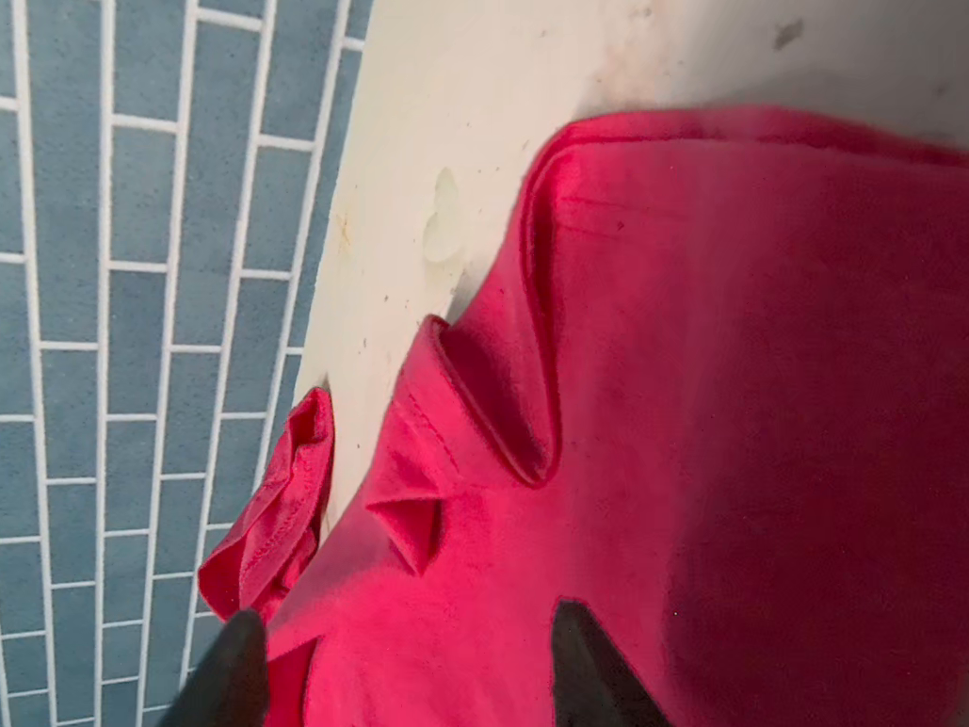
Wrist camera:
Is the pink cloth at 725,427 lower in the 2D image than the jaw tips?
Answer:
no
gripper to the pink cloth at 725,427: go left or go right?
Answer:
right
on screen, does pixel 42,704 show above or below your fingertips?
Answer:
below
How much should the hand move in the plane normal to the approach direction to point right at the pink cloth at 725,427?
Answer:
right 5.2 cm, up 2.3 cm
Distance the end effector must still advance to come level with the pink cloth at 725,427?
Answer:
roughly 1.6 cm
